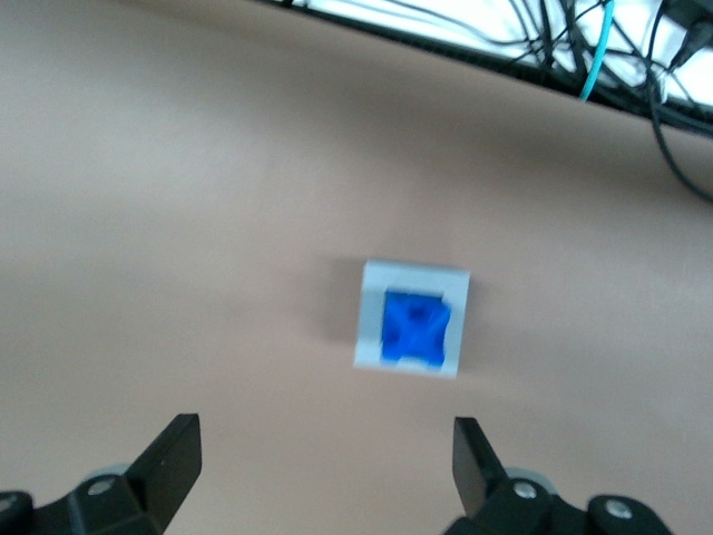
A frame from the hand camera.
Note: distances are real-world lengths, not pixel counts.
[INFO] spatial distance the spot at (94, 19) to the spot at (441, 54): 36.2 centimetres.
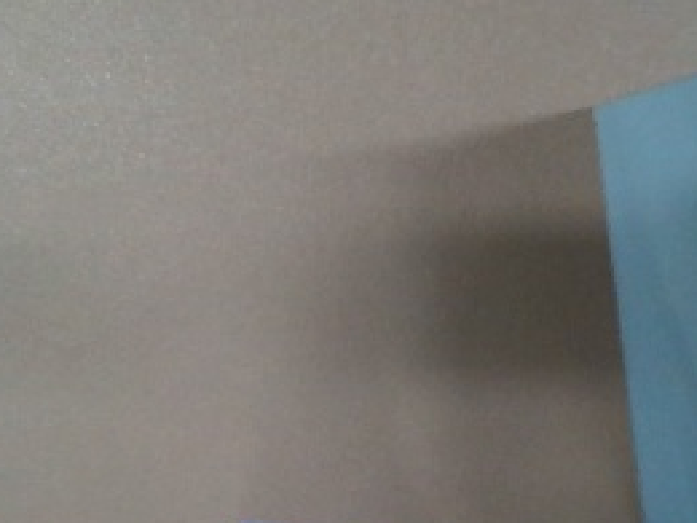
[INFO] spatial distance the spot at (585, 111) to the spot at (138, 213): 8.9 centimetres.
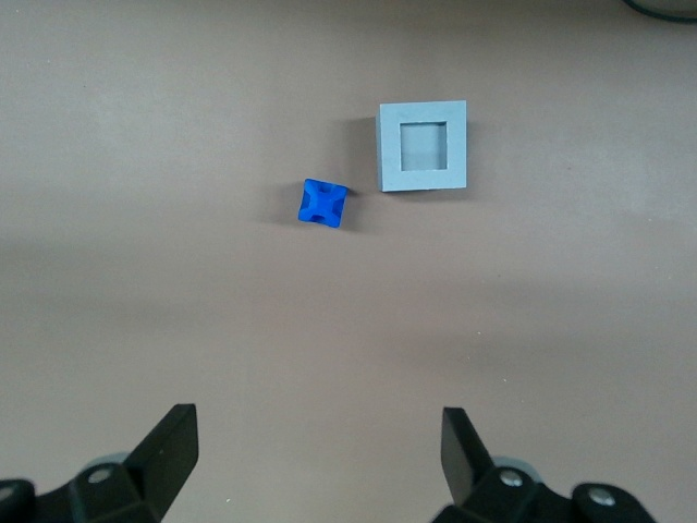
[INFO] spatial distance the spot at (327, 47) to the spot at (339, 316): 33.3 centimetres.
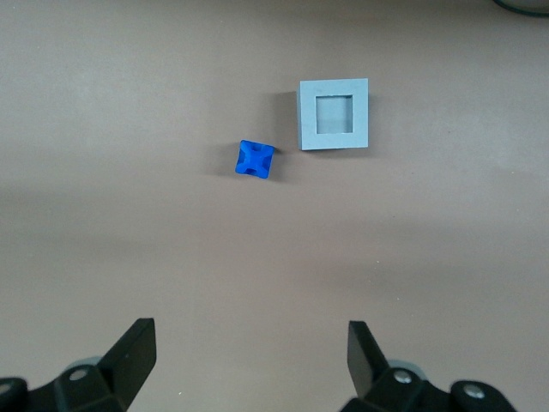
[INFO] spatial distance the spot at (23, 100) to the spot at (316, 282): 54.7 centimetres.
